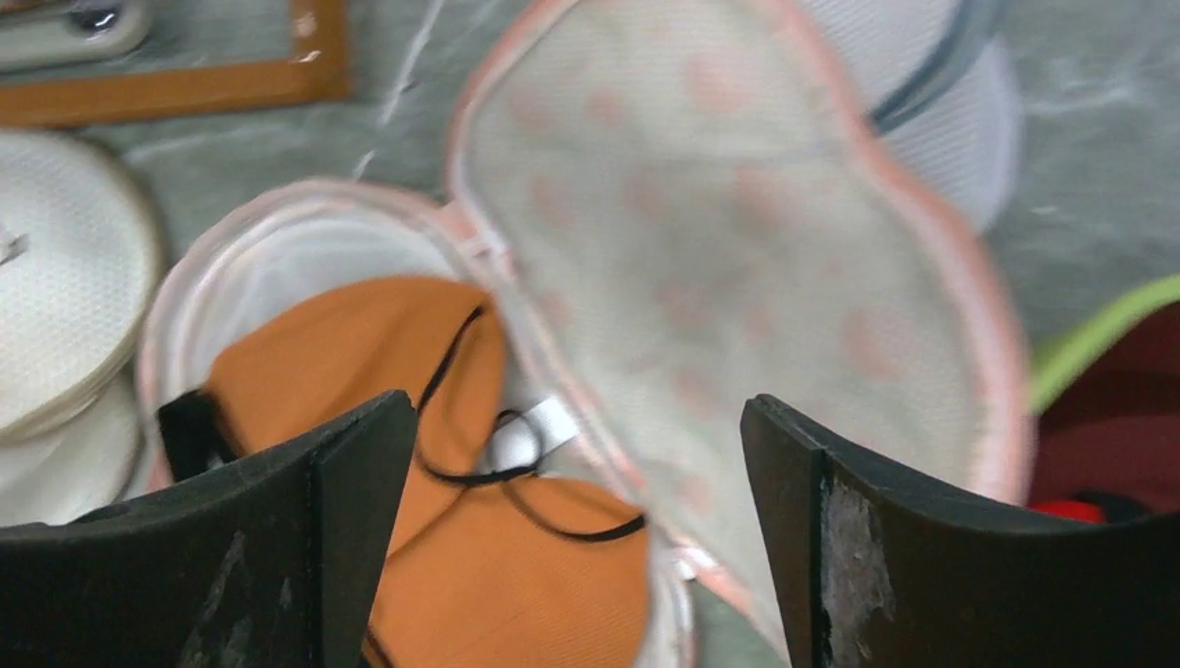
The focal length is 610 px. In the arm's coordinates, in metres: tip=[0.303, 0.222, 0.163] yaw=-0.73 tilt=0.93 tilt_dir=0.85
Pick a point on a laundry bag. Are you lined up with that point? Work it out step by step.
Laundry bag: at (714, 256)
Going straight down, the gripper lands at: (595, 386)
Offset right in the picture ≈ 0.056 m
Offset up in the picture ≈ 0.061 m
Picture right, in the arm's axes = (cos(yaw), sin(yaw)) = (cos(-0.73), sin(-0.73)) = (0.745, -0.667)
Picture up, in the arm's axes = (-sin(yaw), cos(yaw)) = (0.667, 0.745)
Move = offset right · picture right + offset up · picture up = 0.056 · (0.745, -0.667) + 0.061 · (0.667, 0.745) = (0.082, 0.008) m
Goal = tip + move = (0.303, 0.222) + (0.082, 0.008) = (0.385, 0.230) m
Length of the move = √(0.082² + 0.008²) = 0.082 m
Lined up (within 0.02 m)? 0.082 ≥ 0.02, so no
